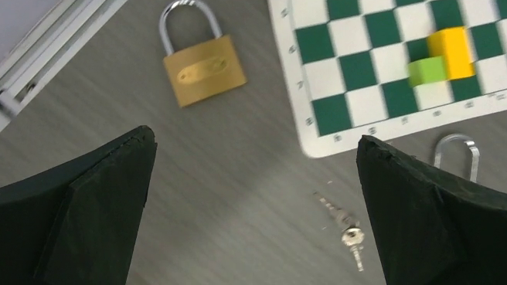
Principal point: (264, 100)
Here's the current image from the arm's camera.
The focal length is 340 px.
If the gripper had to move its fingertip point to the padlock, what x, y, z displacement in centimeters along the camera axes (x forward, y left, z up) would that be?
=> (16.2, 5.3, 5.0)
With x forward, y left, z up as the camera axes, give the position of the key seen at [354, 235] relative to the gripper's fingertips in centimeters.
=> (18.2, -9.3, -11.6)
